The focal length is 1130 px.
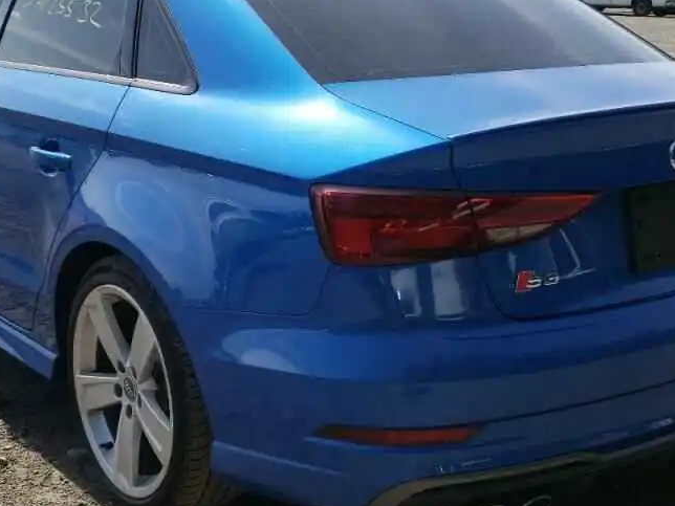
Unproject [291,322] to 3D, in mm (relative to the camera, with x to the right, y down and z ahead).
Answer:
(-102, 155, 2536)

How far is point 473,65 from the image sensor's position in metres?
2.97

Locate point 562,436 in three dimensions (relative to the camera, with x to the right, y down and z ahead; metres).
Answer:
(0.49, 0.40, 2.50)

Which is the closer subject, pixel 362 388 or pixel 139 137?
pixel 362 388

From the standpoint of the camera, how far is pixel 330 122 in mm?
2579

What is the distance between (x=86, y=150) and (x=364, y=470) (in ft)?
4.21

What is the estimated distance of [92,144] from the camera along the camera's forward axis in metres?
3.15

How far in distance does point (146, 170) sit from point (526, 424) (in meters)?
1.18

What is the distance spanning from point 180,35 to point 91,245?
64 cm

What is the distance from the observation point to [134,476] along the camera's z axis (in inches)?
125

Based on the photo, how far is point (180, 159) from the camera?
9.28ft

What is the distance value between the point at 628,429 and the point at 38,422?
2.13 m

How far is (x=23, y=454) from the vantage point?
143 inches

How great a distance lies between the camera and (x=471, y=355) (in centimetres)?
241

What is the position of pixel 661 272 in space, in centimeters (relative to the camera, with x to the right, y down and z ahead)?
(76, 5, 267)

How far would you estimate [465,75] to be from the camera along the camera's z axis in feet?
9.45

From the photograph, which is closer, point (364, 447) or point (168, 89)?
point (364, 447)

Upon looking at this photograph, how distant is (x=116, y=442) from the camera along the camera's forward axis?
10.5 ft

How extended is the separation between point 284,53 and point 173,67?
1.24ft

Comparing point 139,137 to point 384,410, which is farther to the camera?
point 139,137

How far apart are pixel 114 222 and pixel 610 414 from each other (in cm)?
136
